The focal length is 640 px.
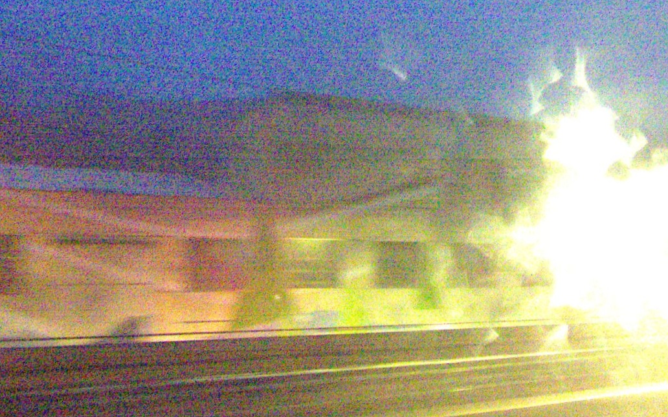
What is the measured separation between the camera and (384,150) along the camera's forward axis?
3597 centimetres

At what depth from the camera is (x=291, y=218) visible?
33.8 m

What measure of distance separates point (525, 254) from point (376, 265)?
10516 mm

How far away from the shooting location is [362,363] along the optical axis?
639 cm

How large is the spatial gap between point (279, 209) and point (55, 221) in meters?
10.3

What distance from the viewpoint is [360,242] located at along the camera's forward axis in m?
35.2

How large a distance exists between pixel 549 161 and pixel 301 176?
661 inches

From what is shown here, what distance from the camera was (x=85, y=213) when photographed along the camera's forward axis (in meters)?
30.3

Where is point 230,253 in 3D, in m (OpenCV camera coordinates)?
(-5.15, 2.21, 32.73)

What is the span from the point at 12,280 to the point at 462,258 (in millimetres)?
23522

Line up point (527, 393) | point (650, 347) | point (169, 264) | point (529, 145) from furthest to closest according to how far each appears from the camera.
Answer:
1. point (529, 145)
2. point (169, 264)
3. point (650, 347)
4. point (527, 393)

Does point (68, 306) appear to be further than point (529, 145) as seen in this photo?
No

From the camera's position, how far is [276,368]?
584 cm

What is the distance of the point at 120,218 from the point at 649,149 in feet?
144

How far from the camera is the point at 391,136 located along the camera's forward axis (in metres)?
36.0

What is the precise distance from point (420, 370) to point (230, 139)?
3352 centimetres

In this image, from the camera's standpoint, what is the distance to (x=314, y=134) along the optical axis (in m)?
34.4

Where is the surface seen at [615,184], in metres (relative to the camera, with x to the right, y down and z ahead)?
(24.37, -2.05, 53.41)

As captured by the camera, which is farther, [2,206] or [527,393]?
[2,206]

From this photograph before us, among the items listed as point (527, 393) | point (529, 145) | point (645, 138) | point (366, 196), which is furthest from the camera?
point (645, 138)

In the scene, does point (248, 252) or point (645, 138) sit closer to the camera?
point (248, 252)

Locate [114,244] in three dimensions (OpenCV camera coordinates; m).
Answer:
(-10.13, 1.66, 30.66)

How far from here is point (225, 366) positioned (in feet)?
18.6
